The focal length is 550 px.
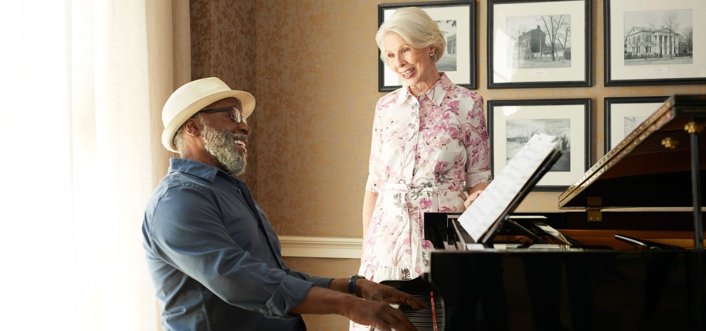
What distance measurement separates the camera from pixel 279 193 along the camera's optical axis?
11.5 feet

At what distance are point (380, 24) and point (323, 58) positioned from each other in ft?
1.32

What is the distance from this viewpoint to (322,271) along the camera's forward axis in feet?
11.5

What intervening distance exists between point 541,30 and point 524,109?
0.46 m

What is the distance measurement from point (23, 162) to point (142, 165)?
595mm

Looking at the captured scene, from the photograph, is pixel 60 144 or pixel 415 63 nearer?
pixel 60 144

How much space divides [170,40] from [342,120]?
119 cm

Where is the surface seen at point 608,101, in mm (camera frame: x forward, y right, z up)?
(3111, 1439, 361)

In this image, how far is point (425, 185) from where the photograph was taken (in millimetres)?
2273

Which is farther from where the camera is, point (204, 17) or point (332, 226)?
point (332, 226)

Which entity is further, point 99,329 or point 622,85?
point 622,85

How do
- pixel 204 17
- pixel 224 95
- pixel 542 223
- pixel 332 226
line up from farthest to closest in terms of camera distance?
pixel 332 226 → pixel 204 17 → pixel 542 223 → pixel 224 95

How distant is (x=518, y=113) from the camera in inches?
126

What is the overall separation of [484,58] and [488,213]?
1988 millimetres

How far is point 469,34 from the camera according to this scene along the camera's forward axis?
3.24m

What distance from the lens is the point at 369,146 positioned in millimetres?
3404

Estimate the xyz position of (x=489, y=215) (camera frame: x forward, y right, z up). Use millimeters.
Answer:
(1448, 356, -130)

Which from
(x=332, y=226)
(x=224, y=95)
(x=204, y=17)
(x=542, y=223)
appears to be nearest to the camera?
(x=224, y=95)

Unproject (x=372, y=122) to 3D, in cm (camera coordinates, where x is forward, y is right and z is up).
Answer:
(339, 12, 26)

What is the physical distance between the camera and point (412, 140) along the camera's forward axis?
232 centimetres

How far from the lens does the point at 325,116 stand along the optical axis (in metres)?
3.43

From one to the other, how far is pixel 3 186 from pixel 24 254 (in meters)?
0.23

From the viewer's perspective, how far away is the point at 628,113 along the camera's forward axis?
310 centimetres
